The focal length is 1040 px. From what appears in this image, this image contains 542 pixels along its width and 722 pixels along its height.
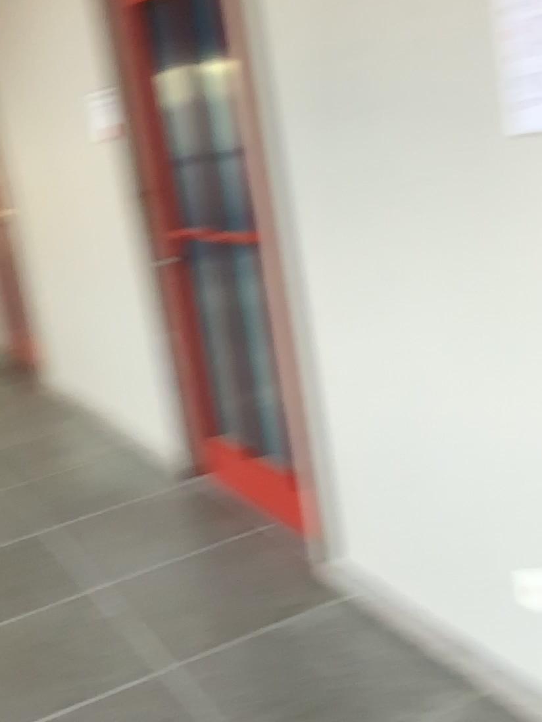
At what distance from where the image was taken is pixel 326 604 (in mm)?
3299

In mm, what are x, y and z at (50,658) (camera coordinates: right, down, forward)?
(-673, 908, 3203)

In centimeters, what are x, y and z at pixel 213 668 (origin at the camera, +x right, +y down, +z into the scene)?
(-16, 88, 301)

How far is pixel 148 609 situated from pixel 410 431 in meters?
1.14

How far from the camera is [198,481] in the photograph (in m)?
4.47

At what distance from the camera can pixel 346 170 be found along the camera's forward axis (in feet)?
9.24

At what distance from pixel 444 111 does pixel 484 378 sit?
63cm

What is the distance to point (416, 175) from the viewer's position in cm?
253

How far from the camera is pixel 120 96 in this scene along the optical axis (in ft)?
14.2

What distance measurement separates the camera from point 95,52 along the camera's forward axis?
174 inches

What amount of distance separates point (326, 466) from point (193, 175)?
1423mm

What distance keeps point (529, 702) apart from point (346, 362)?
1046mm

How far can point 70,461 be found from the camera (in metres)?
4.98

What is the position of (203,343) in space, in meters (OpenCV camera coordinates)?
(-0.28, -0.07, 4.35)

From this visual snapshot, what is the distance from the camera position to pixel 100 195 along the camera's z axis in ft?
16.1

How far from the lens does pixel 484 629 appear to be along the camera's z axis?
9.08 ft
